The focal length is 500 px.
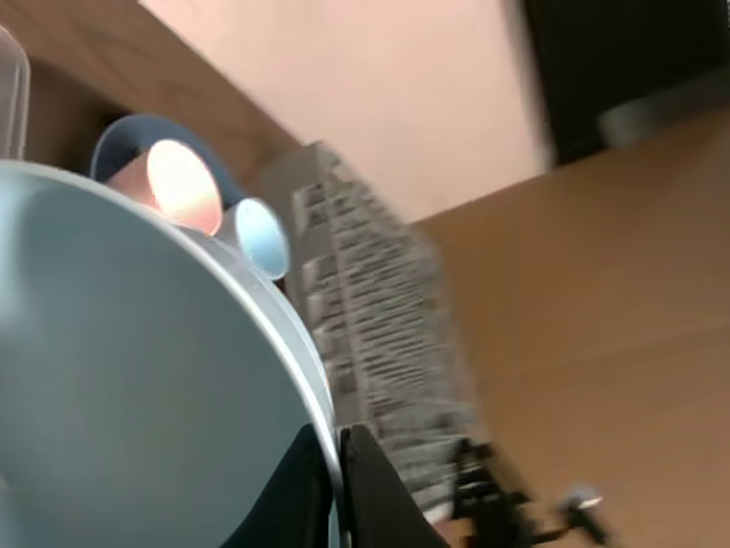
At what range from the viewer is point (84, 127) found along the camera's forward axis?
1.306 feet

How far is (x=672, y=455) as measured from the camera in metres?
0.937

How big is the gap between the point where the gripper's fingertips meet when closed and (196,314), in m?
0.047

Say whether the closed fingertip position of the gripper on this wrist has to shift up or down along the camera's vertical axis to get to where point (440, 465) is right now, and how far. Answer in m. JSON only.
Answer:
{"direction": "down", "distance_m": 0.311}

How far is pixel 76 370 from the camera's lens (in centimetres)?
12.4

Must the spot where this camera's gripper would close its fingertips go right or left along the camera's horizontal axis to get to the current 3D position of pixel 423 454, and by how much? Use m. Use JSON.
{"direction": "right", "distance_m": 0.106}

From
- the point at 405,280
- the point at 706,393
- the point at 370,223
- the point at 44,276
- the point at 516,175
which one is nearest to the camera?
the point at 44,276

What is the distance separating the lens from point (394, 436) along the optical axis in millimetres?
771

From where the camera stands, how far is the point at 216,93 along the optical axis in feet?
2.046

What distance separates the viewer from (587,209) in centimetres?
108.8

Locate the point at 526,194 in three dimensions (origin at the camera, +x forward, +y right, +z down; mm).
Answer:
(1148, 364, -181)

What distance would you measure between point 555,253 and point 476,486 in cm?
70.9

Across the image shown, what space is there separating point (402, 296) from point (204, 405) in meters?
0.723

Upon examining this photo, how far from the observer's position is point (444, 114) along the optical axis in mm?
862

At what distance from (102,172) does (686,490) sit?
1.060 meters

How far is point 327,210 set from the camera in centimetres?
59.1

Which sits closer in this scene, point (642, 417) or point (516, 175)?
point (642, 417)

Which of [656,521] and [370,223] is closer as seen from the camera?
[370,223]

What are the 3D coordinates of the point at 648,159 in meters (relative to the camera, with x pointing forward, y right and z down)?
(1.063, 0.585, -0.238)

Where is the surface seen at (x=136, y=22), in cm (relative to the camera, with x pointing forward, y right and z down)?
(51.0, -24.6, -27.0)

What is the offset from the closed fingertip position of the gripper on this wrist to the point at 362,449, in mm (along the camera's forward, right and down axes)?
(-15, 7, -6)

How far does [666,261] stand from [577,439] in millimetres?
392

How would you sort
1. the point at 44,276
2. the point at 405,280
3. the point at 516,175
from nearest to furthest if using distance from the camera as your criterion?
1. the point at 44,276
2. the point at 405,280
3. the point at 516,175

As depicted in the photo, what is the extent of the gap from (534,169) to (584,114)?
0.176m

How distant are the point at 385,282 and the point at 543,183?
1.811 feet

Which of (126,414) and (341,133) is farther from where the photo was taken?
(341,133)

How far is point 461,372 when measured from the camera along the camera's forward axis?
39.23 inches
